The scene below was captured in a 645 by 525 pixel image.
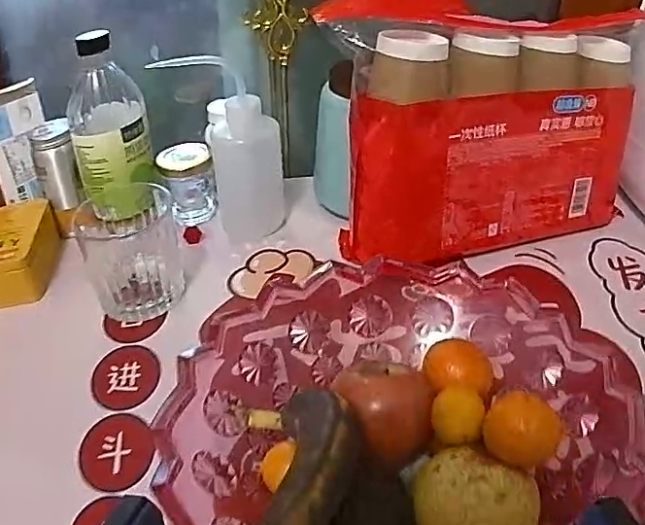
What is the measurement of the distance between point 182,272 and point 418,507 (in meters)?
0.296

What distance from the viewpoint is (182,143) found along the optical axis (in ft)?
2.076

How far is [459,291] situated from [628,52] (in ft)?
0.985

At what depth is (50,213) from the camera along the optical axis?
1.785 feet

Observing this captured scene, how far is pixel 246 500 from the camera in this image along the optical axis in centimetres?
31.2

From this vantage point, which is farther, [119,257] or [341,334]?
[119,257]

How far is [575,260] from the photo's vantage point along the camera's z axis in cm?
52.8

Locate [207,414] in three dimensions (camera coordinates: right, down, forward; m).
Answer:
(-0.067, 0.086, 0.332)

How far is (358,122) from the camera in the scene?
45.3 centimetres

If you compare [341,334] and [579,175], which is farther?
[579,175]

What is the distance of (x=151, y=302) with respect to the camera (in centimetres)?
47.0

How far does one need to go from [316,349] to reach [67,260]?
29.4cm

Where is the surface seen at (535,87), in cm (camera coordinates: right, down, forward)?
(17.5, -15.1, 46.5)

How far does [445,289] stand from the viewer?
40.4 centimetres

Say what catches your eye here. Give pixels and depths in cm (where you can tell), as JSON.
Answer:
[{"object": "glass tumbler", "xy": [130, 262]}, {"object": "red apple", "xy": [383, 407], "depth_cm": 32.8}, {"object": "dark overripe banana", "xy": [305, 485], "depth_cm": 25.0}, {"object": "pink glass fruit plate", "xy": [446, 300]}, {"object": "yellow pear", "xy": [477, 509], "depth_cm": 26.4}]

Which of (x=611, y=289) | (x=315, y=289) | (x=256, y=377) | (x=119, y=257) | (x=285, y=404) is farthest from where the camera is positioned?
(x=611, y=289)

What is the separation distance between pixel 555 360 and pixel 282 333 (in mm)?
179

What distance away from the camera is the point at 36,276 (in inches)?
19.42
